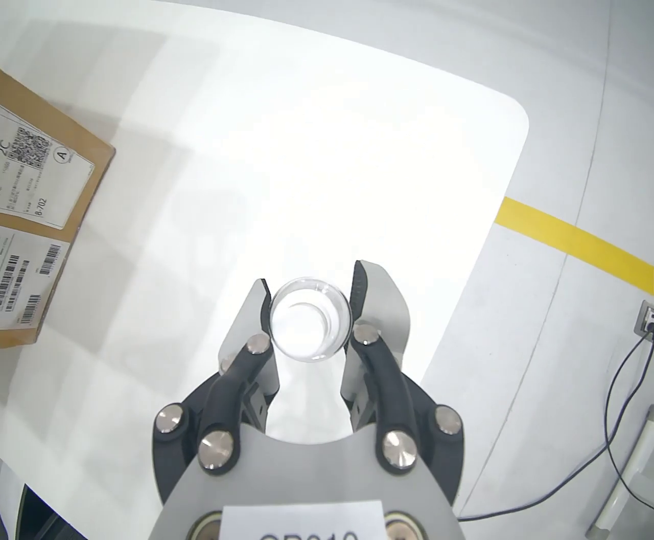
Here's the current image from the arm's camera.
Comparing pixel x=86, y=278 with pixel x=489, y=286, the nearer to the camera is pixel x=86, y=278.
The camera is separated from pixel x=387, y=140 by 21.9 centimetres.
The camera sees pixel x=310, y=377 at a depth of 20.8 centimetres.
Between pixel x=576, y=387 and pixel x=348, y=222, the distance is 92.5 centimetres.
